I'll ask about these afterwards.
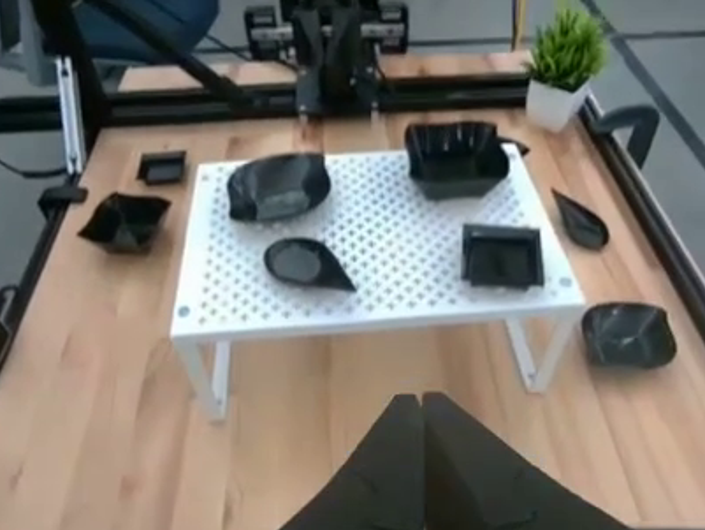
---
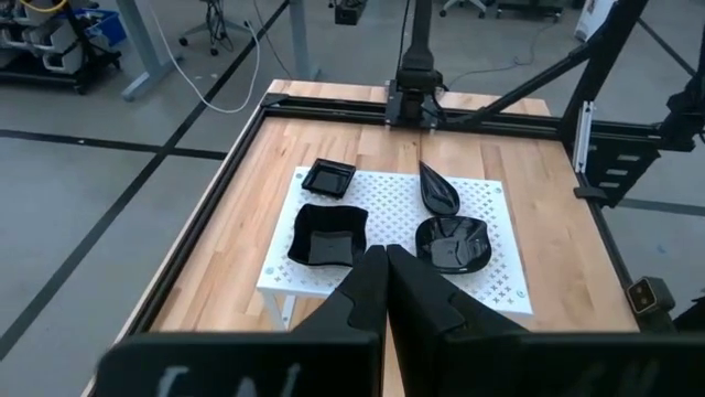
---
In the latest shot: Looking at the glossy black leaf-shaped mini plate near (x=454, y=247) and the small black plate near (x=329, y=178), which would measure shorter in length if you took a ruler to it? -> The small black plate
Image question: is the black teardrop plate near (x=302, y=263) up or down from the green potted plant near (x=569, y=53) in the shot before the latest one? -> Down
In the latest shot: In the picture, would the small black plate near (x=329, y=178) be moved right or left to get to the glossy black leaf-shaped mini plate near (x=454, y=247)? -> Right
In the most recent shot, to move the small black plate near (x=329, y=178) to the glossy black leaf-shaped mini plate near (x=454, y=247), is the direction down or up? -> Down
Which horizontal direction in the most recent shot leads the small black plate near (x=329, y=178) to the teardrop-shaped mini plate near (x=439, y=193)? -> Right
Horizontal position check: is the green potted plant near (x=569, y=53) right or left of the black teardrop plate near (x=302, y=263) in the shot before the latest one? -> Right
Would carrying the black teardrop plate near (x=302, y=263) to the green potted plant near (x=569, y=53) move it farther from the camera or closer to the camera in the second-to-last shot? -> Farther
